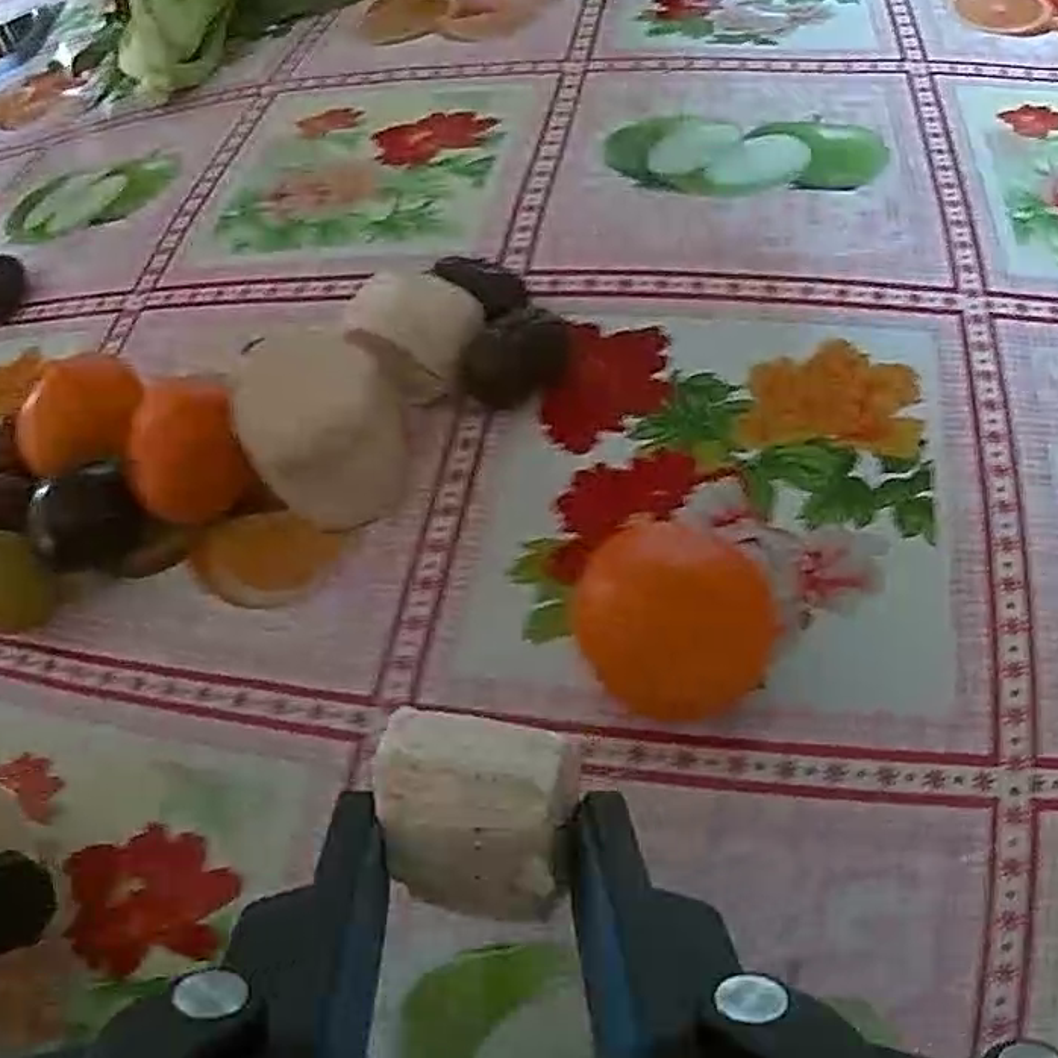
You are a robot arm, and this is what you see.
[request] how wide the lone orange is?
[reply] ~3.6 cm
